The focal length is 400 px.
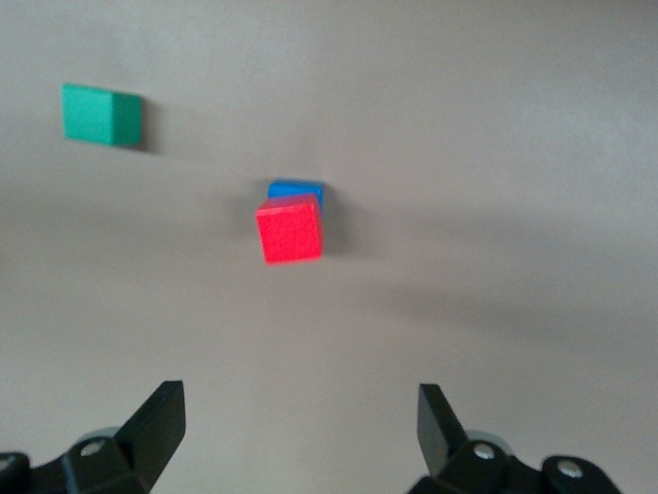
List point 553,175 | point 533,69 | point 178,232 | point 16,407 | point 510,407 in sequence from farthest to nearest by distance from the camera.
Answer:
point 16,407
point 510,407
point 178,232
point 553,175
point 533,69

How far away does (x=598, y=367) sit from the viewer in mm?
456

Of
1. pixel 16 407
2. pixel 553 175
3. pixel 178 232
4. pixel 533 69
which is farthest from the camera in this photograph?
pixel 16 407

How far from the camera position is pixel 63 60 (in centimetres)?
39.9

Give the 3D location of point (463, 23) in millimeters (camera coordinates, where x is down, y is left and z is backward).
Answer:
(-209, -122, -365)

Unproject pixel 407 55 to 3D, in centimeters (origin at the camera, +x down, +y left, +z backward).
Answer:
(-18.4, -7.2, -37.7)

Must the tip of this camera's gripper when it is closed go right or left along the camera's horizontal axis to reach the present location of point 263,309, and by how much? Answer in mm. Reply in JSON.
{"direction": "left", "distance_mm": 68}

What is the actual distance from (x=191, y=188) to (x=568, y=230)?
401mm

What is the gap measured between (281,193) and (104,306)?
0.909 ft

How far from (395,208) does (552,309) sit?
21.1 cm

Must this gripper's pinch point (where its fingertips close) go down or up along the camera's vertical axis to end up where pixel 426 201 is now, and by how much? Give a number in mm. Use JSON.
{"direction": "up", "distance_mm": 109}

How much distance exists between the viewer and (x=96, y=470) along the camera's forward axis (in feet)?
0.322

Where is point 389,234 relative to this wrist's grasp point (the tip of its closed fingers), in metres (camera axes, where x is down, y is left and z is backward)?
(-0.075, -0.072, -0.264)

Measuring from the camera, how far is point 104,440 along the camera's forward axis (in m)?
0.110

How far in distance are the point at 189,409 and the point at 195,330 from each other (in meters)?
0.117

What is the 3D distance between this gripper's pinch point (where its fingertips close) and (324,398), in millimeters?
354

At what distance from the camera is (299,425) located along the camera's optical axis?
1.669 ft

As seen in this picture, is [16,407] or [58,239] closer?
[58,239]

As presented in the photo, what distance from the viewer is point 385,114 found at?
0.393 meters

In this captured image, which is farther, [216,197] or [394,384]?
[394,384]

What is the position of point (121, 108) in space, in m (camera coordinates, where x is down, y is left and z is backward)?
(-0.134, 0.200, -0.376)

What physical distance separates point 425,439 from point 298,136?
1.082 feet

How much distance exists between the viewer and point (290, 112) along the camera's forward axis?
15.71 inches

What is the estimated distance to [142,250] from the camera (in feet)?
1.488

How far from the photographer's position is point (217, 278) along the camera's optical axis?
17.99 inches

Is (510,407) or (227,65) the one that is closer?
(227,65)

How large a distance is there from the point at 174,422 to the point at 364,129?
0.327 meters
